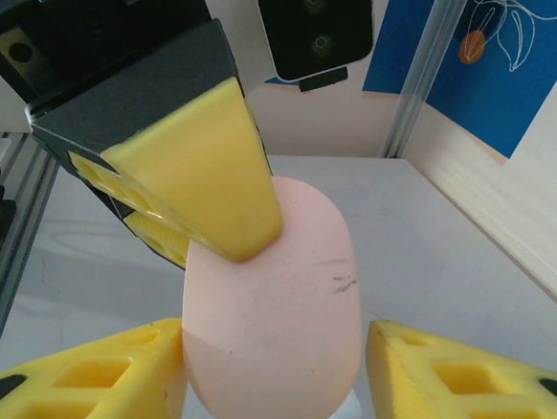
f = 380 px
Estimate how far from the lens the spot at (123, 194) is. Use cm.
9.6 cm
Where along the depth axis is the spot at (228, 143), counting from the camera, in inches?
3.1 in
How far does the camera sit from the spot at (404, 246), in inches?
23.5 in
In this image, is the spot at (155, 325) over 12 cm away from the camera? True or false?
false
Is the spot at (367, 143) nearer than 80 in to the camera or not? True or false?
true
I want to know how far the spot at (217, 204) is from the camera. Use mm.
79 mm
